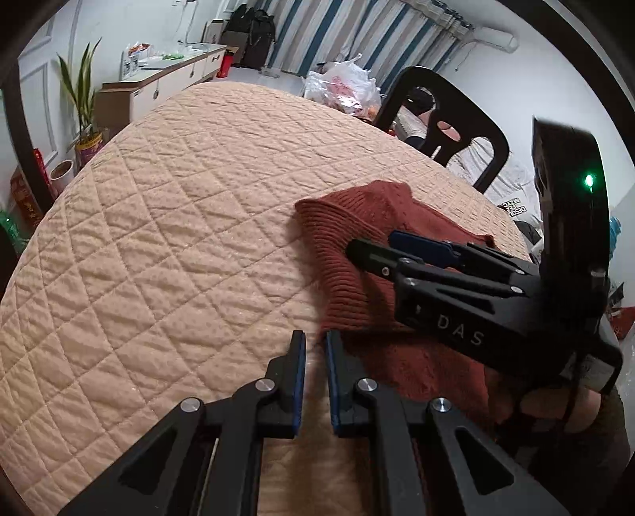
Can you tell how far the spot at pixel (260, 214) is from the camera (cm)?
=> 16.2
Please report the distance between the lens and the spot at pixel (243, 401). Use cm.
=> 6.7
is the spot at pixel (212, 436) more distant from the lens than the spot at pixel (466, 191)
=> nope
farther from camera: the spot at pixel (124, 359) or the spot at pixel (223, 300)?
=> spot at pixel (223, 300)
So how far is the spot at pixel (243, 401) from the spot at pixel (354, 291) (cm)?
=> 8.4
